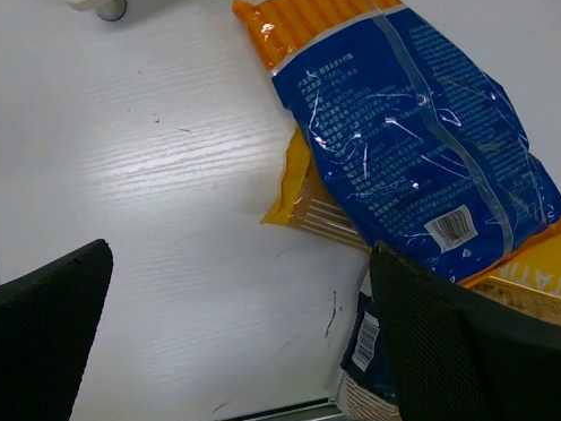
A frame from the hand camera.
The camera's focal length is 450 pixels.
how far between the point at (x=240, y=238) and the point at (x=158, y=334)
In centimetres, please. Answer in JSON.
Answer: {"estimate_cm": 10.6}
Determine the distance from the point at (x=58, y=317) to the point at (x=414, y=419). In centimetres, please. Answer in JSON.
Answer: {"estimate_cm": 9.4}
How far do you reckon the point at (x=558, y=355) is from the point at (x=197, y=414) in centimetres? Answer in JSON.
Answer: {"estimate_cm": 36.7}
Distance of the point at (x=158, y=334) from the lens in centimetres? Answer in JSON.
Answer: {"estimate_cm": 36.9}
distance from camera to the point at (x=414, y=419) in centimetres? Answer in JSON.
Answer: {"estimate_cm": 11.5}
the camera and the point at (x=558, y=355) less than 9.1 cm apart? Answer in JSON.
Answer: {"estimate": true}
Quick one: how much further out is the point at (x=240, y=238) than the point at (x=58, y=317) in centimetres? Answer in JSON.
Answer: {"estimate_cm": 25.8}
